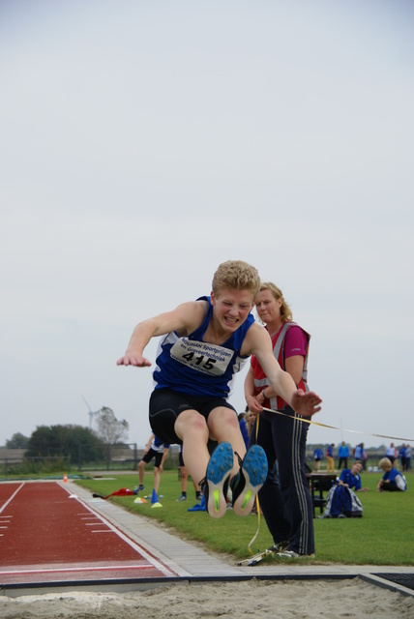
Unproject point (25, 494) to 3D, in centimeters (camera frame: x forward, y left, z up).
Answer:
(2114, 526, -537)

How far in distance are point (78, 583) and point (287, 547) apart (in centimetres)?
199

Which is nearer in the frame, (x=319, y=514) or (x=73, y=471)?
(x=319, y=514)

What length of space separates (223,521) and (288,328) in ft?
15.1

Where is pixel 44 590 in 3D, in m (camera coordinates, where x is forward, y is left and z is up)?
(5.39, 1.20, -2.08)

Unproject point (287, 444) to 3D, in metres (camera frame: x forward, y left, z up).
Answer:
(6.11, -0.68, -1.13)

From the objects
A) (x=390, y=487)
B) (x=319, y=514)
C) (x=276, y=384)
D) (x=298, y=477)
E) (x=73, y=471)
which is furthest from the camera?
(x=73, y=471)

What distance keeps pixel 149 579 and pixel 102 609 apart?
92cm

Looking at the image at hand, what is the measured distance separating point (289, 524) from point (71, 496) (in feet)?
41.9

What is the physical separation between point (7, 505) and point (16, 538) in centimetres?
757

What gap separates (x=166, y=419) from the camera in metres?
4.66

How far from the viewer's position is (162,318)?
14.3 ft

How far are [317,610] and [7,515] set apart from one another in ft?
33.8

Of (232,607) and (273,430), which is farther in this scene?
(273,430)

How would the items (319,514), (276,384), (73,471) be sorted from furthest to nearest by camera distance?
1. (73,471)
2. (319,514)
3. (276,384)

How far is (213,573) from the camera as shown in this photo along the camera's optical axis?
5938 mm

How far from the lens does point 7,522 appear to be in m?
12.2

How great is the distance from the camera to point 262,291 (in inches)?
249

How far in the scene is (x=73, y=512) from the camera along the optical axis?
13.8 meters

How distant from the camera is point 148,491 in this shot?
18500 millimetres

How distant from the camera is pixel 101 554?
7.61 meters

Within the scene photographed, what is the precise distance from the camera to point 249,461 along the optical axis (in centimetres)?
438

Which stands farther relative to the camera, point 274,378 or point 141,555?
point 141,555
